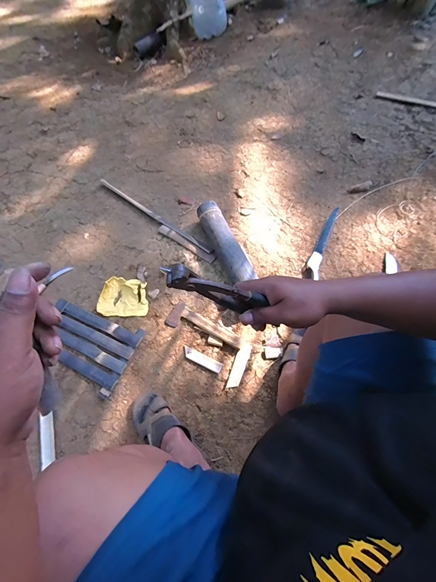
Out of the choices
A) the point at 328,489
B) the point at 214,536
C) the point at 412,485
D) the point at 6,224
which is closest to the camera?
the point at 412,485

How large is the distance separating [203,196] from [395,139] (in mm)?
1083

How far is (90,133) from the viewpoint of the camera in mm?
1517

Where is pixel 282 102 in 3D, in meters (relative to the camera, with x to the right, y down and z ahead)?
(0.385, -1.126, 1.609)

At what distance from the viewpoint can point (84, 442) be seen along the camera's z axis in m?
0.767

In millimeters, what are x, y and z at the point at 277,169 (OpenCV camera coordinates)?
(292, -589, 1306)

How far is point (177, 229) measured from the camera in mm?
1112

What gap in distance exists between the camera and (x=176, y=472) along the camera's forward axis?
0.387 meters

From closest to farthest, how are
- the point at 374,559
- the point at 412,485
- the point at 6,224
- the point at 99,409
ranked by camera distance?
the point at 374,559, the point at 412,485, the point at 99,409, the point at 6,224

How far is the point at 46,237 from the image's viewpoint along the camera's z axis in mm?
1136

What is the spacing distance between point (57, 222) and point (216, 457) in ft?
3.663

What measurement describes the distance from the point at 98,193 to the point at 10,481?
129.6 centimetres

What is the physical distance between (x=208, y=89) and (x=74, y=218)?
1.213 meters

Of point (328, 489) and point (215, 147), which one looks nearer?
point (328, 489)

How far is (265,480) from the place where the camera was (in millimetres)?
286

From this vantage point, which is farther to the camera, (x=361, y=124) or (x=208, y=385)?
(x=361, y=124)

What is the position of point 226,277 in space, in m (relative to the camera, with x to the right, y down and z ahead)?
(0.031, -0.051, 1.010)

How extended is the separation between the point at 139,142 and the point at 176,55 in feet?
3.738

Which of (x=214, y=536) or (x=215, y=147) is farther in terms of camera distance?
(x=215, y=147)

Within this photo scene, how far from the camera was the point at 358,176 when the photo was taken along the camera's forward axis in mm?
1272

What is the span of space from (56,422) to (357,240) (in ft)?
4.021

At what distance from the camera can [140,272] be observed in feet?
3.391

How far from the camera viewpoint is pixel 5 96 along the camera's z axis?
1898mm
